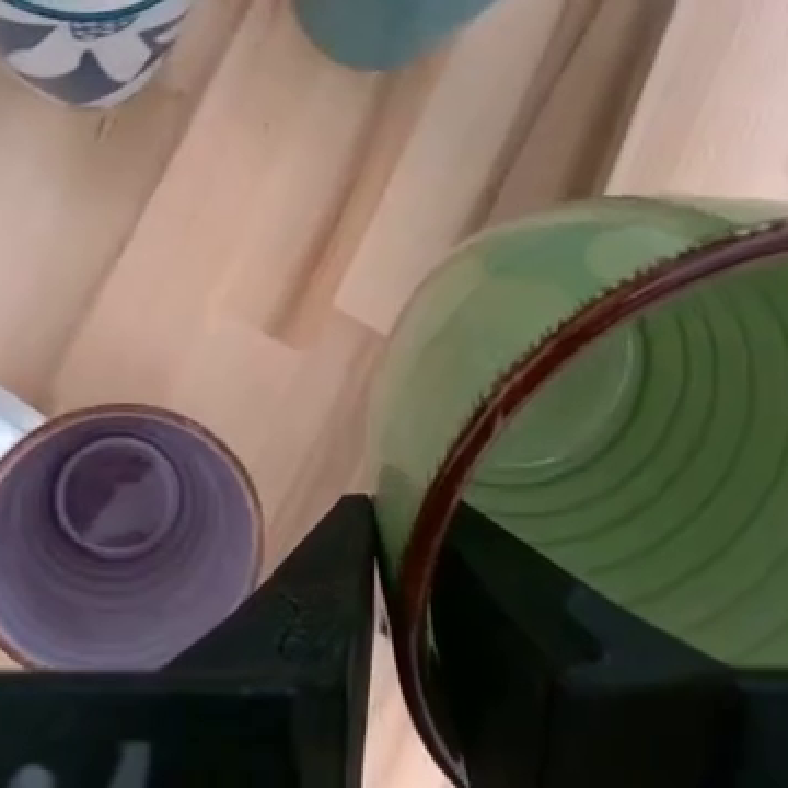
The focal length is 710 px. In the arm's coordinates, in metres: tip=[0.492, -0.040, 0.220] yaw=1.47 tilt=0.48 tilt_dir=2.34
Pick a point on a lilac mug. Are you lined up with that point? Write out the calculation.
Lilac mug: at (112, 532)
Spot straight below the gripper: (206, 441)
Gap right in the picture ~ -0.040 m
Gap up in the picture ~ -0.038 m
Picture right, in the arm's axes = (cos(yaw), sin(yaw)) = (cos(1.47), sin(1.47)) = (0.101, 0.995)
Picture up, in the arm's axes = (-sin(yaw), cos(yaw)) = (-0.995, 0.101)
Move = gap right * picture right + gap up * picture up = -0.040 * (0.101, 0.995) + (-0.038) * (-0.995, 0.101) = (0.034, -0.044) m
Goal = tip + move = (0.492, -0.040) + (0.034, -0.044) = (0.526, -0.084) m
Distance to move = sqrt(0.034**2 + (-0.044)**2) = 0.056 m
Lined up (within 0.02 m)? 0.056 >= 0.02, so no
